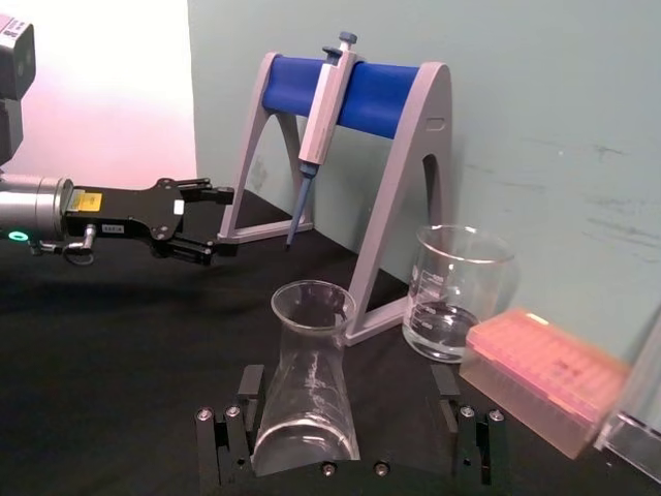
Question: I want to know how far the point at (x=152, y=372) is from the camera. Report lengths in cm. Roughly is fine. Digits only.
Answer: 36

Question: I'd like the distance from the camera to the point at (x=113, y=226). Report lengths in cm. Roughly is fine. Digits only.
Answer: 36

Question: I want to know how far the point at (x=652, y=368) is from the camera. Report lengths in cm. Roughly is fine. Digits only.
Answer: 33

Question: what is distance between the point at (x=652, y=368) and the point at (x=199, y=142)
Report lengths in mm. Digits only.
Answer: 1023

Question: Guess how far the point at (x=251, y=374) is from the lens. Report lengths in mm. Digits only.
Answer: 154

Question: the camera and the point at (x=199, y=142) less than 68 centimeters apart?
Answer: no

